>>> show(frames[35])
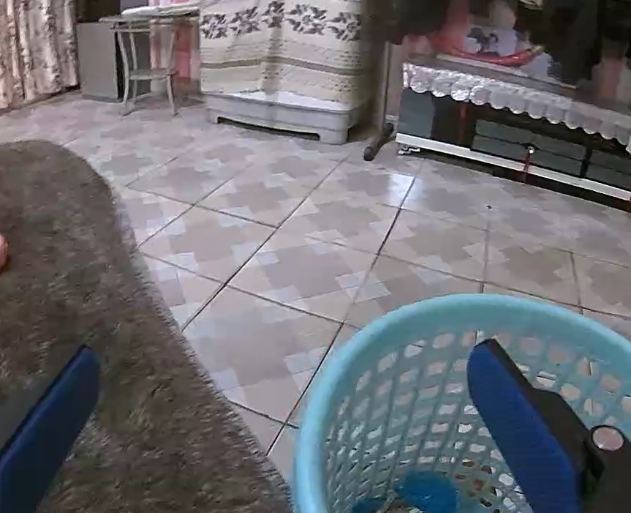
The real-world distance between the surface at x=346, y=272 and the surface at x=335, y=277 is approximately 40 mm.
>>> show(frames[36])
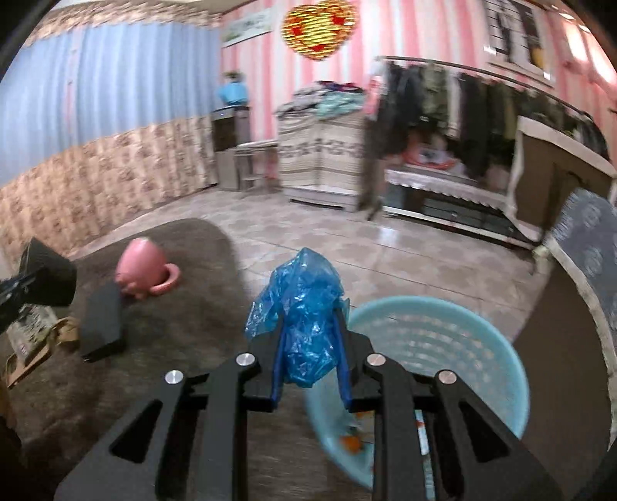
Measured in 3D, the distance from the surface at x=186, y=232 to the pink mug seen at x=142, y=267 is 185 mm.
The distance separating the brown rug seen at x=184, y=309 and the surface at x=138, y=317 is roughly 74 mm.
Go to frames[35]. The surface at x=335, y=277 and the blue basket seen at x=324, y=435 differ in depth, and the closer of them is the blue basket seen at x=324, y=435.
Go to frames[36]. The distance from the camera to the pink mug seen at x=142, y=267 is 276 mm.
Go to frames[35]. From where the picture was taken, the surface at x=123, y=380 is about 214 mm away.
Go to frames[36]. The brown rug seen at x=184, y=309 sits 273 mm from the camera.
